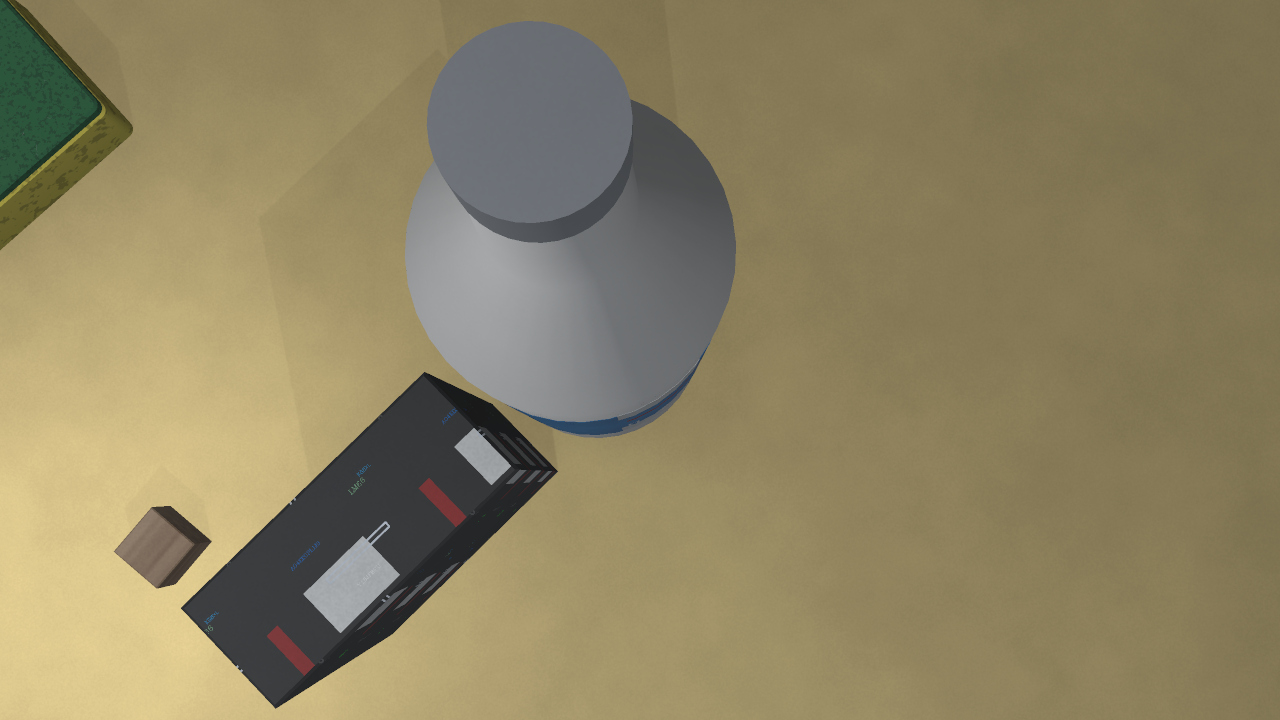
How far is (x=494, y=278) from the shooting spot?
0.267 meters

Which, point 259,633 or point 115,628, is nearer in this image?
point 259,633

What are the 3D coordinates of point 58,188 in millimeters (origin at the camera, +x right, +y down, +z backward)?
(-210, -62, -496)

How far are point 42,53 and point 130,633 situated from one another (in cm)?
20.5

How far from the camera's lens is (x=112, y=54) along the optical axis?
1.669 feet

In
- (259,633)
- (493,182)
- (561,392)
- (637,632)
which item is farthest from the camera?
(637,632)

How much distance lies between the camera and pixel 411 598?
0.410 metres

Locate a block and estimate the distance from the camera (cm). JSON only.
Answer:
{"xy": [162, 546], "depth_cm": 47.4}

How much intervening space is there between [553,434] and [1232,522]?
0.247 meters

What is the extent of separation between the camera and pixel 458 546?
38.9cm

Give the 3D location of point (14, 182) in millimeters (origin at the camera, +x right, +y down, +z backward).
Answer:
(-214, -61, -469)

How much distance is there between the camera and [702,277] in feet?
0.974

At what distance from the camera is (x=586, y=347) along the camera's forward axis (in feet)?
0.930

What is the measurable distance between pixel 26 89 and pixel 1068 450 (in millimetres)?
387

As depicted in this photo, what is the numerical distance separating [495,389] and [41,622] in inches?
10.75

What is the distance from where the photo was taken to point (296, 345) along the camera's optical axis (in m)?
0.500

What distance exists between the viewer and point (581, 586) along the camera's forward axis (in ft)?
1.615

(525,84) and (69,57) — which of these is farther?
(69,57)
